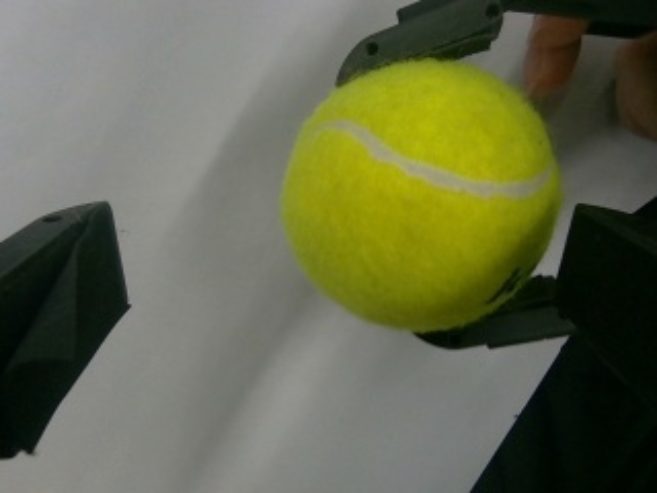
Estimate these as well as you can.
[INFO] true distance the point at 251,165 to the point at 465,190 (m): 0.102
[INFO] true distance the point at 60,329 to the point at 159,259 (m): 0.110
[INFO] true distance the point at 514,405 to the point at 374,465 (m): 0.069
